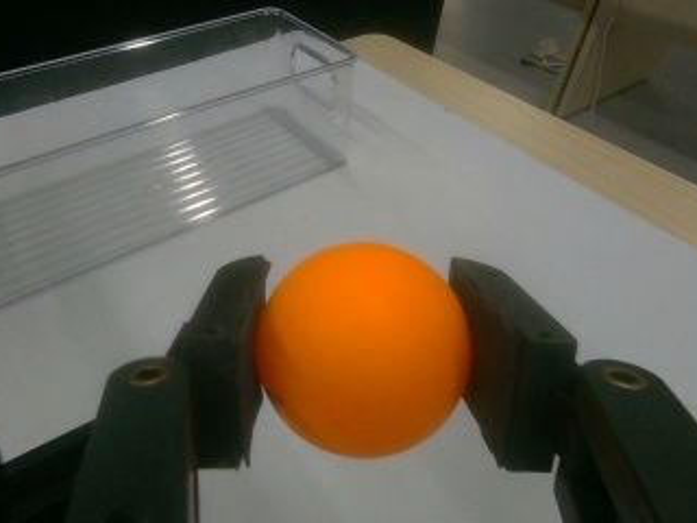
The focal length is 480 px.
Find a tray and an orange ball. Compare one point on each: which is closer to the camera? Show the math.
Tray: pixel (33, 168), depth ≈ 20.5 cm
Orange ball: pixel (362, 343), depth ≈ 7.2 cm
Depths: 7.2 < 20.5
Closer to the camera: orange ball
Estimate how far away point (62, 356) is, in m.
0.22
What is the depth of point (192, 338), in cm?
7.0
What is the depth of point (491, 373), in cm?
7.7
